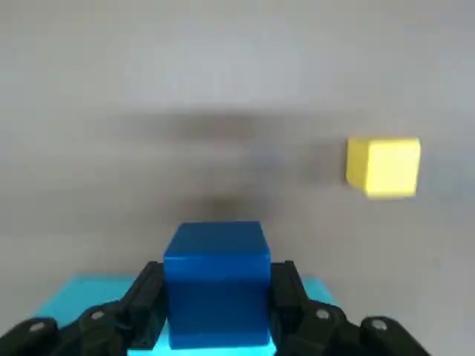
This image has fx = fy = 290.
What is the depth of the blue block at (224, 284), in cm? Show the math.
Real size ≈ 4.3 cm
Opposite edges: (166, 287), (269, 282)
Size in the image = √((269 − 166)² + (287 − 282)²) = 103 px
Depth = focal length × real size ÷ size in the image = 290 × 4.3 ÷ 103 = 12.1 cm
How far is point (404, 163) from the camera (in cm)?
26.4
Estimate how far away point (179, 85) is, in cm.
28.2
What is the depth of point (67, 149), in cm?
29.1
